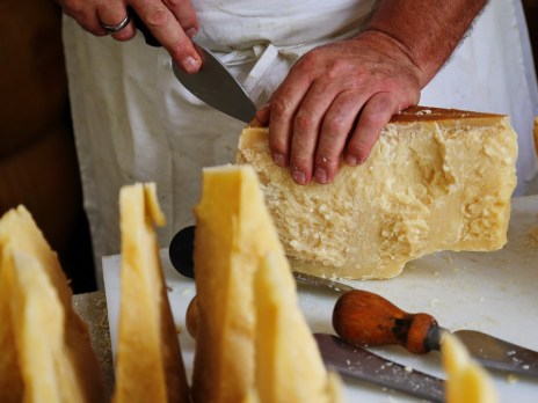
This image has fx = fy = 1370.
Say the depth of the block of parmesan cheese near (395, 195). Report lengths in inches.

48.4 in.

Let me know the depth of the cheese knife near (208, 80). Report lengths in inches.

52.2 in.

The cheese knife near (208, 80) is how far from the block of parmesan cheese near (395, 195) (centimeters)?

23.2 cm.

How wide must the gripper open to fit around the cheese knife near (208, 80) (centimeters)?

4.1 cm.

